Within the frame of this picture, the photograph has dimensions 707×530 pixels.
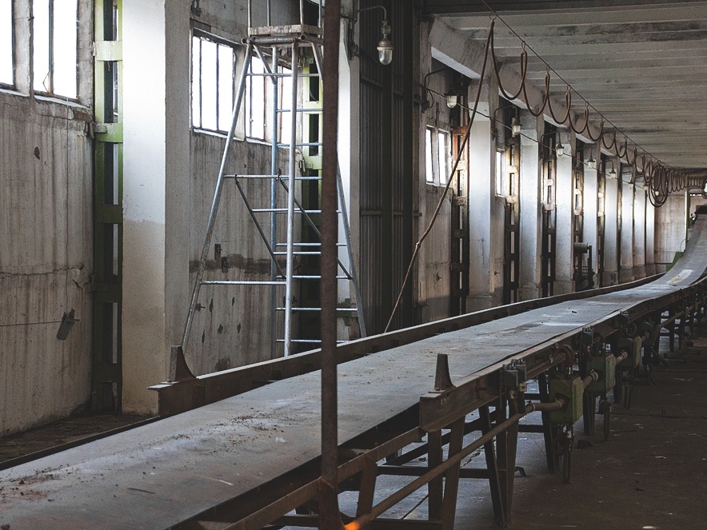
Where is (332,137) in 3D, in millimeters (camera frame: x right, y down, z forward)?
(-53, -323, 2258)

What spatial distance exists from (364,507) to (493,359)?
2.38 meters

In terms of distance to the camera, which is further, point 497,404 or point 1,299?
point 1,299

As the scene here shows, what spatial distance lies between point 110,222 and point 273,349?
1934 millimetres

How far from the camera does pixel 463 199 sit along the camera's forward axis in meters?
16.0

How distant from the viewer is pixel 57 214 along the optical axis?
6984 mm

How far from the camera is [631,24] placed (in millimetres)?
13511

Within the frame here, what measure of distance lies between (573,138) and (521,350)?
17164 millimetres

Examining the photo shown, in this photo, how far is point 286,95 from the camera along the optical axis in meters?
10.1

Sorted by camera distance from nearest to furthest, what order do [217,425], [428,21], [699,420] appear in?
[217,425]
[699,420]
[428,21]

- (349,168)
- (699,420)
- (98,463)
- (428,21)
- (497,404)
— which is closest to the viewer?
(98,463)

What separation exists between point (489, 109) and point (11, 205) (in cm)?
1095

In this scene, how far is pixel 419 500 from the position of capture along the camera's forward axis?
5.40m

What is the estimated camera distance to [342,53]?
9915 millimetres

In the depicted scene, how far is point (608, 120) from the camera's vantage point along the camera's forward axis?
2269 centimetres

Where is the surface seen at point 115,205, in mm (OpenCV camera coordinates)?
(-1951, -492, 7346)

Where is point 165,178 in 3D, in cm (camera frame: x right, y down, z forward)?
(-151, -69, 720)

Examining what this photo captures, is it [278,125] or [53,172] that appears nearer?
[53,172]

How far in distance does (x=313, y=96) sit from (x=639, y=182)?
26907 mm

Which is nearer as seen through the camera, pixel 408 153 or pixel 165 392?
pixel 165 392

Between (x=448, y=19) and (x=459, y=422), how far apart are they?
32.2ft

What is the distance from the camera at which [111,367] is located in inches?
290

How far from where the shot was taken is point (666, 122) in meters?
23.1
